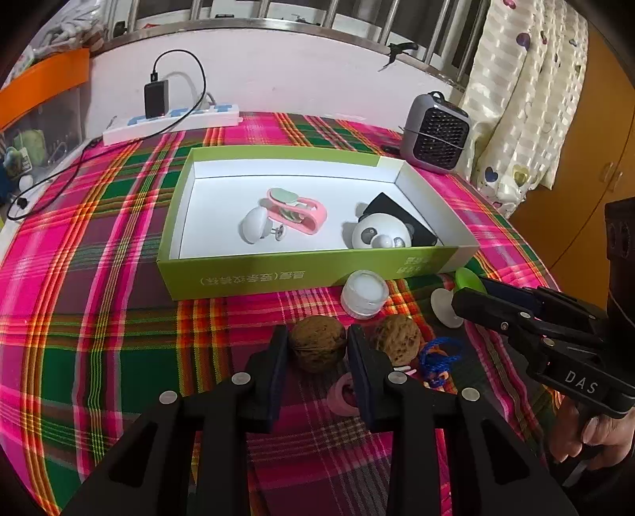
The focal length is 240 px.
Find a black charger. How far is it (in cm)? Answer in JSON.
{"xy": [156, 99], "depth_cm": 26.5}
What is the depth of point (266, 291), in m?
0.145
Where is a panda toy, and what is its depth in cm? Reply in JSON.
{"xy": [381, 235], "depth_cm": 17.0}
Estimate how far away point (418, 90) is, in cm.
47.1
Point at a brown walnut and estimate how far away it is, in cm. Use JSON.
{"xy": [316, 347], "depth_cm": 10.7}
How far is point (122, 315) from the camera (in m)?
0.113
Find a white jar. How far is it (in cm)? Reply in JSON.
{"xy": [365, 294], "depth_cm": 14.1}
